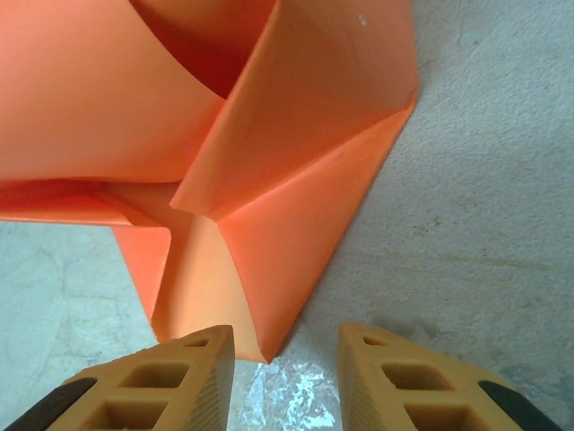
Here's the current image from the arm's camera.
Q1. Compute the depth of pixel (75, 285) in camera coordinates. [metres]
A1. 0.175 m.

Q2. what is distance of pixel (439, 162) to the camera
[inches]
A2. 3.5 in.

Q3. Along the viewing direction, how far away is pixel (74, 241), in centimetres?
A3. 17.7 cm.

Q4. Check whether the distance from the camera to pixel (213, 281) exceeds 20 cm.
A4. No.

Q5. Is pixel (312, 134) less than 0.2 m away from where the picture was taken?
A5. Yes.

